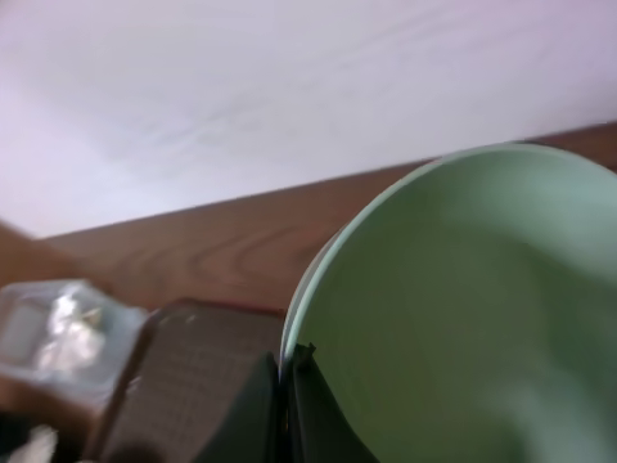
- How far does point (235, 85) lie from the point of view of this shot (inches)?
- 16 in.
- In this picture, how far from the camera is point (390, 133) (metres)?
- 0.43 m.
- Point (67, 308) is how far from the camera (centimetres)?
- 64 cm.
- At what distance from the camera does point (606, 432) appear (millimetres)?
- 136 mm.
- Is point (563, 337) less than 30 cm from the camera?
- Yes.
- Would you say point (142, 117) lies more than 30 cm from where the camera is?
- Yes.
